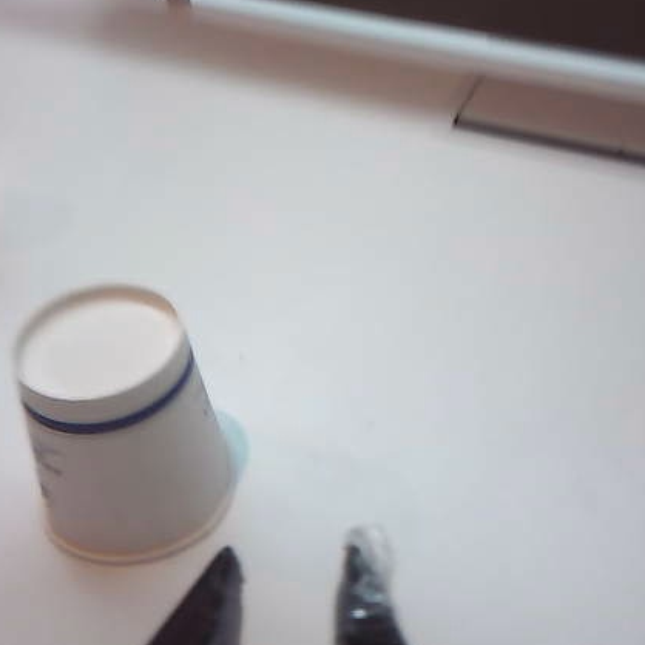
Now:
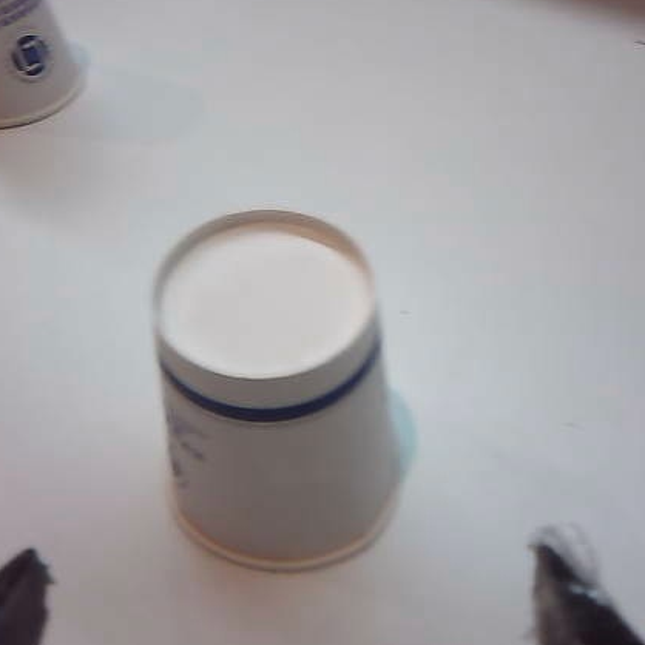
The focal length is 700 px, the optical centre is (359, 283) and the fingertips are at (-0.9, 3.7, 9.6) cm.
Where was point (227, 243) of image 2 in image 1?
[74, 311]
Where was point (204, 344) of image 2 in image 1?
[55, 382]
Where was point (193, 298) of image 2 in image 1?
[48, 353]
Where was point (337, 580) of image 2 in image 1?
[180, 564]
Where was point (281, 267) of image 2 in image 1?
[113, 323]
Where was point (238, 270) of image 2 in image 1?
[80, 329]
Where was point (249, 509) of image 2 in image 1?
[101, 511]
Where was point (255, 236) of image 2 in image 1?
[95, 304]
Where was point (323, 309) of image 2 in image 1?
[142, 348]
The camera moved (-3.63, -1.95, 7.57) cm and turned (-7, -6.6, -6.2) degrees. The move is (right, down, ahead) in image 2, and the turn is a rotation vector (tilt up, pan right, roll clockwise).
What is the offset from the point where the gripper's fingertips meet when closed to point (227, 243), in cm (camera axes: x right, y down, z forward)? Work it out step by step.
Same point in image 1: (74, 311)
Lens distortion: small
Corrected for the turn = (74, 311) rotated by (7, 6.6, 6.2) degrees = (166, 200)
Parallax in x = 166 - 227 = -61 px
Pixels from centre = 166 - 359 = -193 px
Depth = (focal length * move right - pixels from centre * move ahead) / parallax = (700 * (-3.63) - (-193) * 7.57) / (-61) = (-2541 - (-1461.01)) / (-61) = -1079.99 / (-61) = 17.7 cm
Right of the camera = (x - centre x) * depth / focal length = (227 - 359) * 17.7 / 700 = -3.3 cm
Down from the camera = (y - centre y) * depth / focal length = (243 - 283) * 17.7 / 700 = -1.0 cm
From the fingertips = (right, down, depth) - fingertips = (-3.3, -1.0, 17.7) - (-0.9, 3.7, 9.6) = (-2.4, -4.7, 8.1) cm
If I closed now, would that point be between the fingertips? no
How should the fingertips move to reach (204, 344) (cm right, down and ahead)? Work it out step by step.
Same point in image 1: (55, 382)
Lens distortion: small
Corrected for the turn = (55, 382) rotated by (7, 6.6, 6.2) degrees = (144, 266)
Parallax in y = 266 - 344 = -78 px
Pixels from centre = 266 - 283 = -17 px
Depth = (focal length * move down - pixels from centre * move ahead) / parallax = (700 * (-1.95) - (-17) * 7.57) / (-78) = (-1365 - (-128.69)) / (-78) = -1236.31 / (-78) = 15.9 cm
Right of the camera = (x - centre x) * depth / focal length = (204 - 359) * 15.9 / 700 = -3.5 cm
Down from the camera = (y - centre y) * depth / focal length = (344 - 283) * 15.9 / 700 = 1.4 cm
From the fingertips = (right, down, depth) - fingertips = (-3.5, 1.4, 15.9) - (-0.9, 3.7, 9.6) = (-2.6, -2.3, 6.3) cm
If I closed now, would that point be between the fingertips? no
